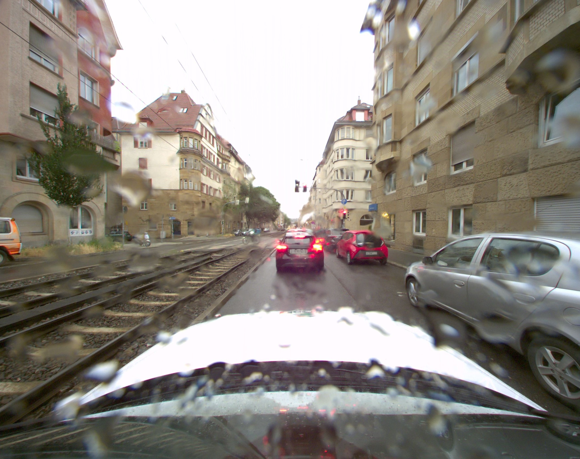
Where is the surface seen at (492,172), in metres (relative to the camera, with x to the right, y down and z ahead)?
(6.84, -1.89, 7.49)

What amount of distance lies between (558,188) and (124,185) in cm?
4485

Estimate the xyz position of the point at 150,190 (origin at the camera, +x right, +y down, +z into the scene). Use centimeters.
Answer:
(-2283, -586, 3450)

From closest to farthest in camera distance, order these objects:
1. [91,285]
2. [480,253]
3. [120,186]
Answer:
[480,253] → [91,285] → [120,186]

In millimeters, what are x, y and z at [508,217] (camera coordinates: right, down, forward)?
(6815, -333, 6897)

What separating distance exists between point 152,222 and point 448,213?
39.0 metres

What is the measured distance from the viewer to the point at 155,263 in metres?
10.3

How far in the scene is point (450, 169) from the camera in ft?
31.7

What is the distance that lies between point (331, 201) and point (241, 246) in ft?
87.3

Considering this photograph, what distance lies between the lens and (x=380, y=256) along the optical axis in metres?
8.98

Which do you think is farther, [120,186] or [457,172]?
[120,186]

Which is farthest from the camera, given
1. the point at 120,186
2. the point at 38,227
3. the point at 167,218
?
the point at 120,186

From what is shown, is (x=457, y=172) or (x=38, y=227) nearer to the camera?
(x=457, y=172)

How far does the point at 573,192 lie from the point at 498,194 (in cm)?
188

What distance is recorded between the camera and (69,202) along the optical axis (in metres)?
12.2

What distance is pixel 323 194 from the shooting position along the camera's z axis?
160ft

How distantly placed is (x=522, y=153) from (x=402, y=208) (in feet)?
24.0

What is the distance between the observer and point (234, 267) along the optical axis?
853 cm

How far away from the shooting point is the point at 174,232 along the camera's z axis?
1378 inches

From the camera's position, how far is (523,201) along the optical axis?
6429 mm

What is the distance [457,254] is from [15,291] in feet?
31.4

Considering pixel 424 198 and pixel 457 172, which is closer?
pixel 457 172

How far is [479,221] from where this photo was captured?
797cm
